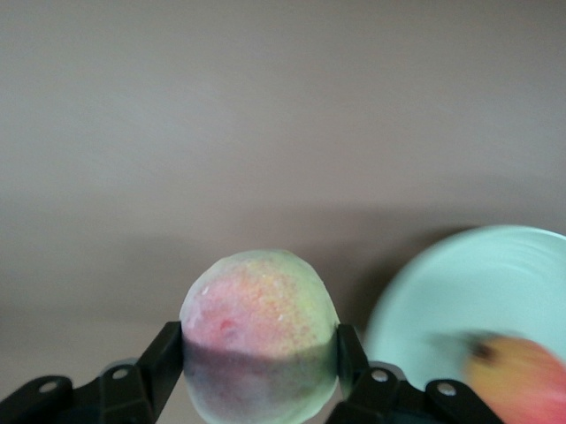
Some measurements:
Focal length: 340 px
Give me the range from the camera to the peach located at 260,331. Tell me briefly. Somewhere near 12.6 centimeters.
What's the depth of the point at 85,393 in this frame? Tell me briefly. The camera is 10.9 centimeters from the point at 85,393.
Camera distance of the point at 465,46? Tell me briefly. 27.9 centimeters, roughly.
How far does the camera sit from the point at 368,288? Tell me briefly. About 30.6 centimeters from the camera.
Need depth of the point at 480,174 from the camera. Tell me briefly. I'd say 29.2 centimeters.
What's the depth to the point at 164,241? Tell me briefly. 30.2 centimeters.
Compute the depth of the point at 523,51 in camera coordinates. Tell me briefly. Close to 27.9 centimeters.
